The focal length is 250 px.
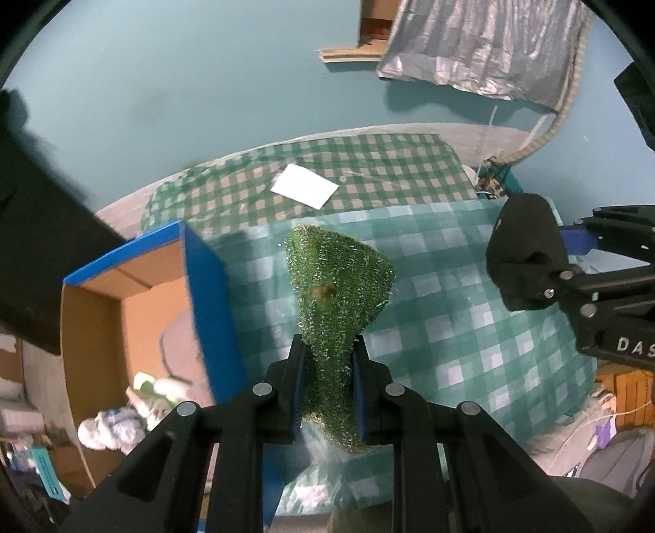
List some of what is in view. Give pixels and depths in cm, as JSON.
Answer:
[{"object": "blue-rimmed box", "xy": [205, 287], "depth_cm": 22.5}]

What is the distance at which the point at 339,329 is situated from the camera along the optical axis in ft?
0.33

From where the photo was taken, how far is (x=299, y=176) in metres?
0.74

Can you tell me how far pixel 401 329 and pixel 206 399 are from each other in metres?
0.23

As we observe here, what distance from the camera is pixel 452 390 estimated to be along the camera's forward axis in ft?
0.84

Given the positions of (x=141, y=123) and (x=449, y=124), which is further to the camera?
(x=449, y=124)

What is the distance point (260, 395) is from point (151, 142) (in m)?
0.86

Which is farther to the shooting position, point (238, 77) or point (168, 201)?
point (168, 201)

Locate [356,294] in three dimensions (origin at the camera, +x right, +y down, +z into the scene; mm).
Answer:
(13, 8, 109)

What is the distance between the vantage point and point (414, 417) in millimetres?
63

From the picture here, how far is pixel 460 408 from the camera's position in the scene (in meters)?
0.06

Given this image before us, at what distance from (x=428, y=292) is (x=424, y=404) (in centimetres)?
25.1

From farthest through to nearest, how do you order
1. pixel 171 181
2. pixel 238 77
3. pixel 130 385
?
pixel 171 181, pixel 238 77, pixel 130 385

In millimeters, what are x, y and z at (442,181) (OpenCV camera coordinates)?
(399, -325, 753)

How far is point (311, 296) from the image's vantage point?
103mm

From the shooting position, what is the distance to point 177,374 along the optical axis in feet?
0.79

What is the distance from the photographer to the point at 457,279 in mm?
303

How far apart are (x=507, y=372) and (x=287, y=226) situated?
1.195ft
